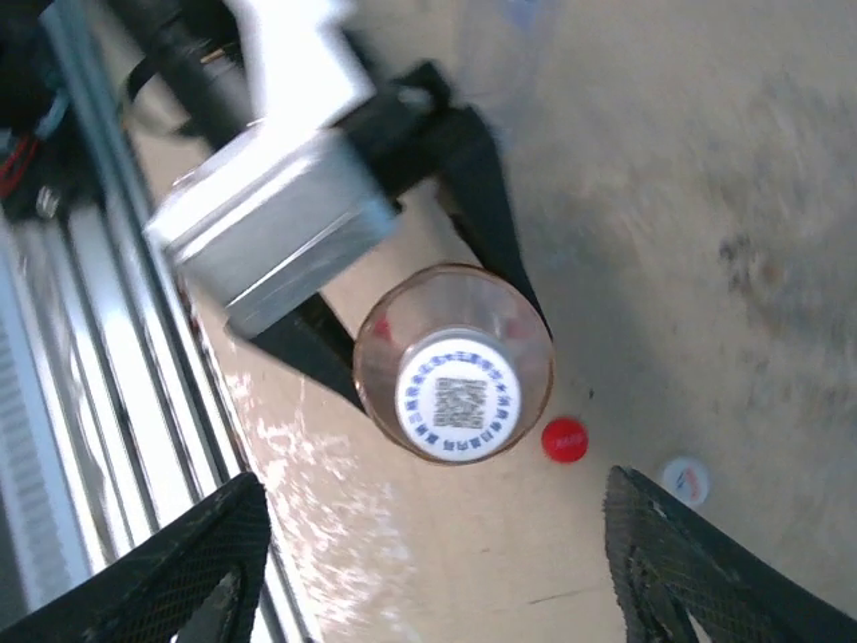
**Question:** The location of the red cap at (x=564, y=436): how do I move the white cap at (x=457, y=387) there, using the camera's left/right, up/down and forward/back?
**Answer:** right 0.085 metres, down 0.063 metres and forward 0.233 metres

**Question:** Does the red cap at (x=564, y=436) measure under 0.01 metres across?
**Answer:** no

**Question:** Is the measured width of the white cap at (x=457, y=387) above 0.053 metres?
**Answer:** no

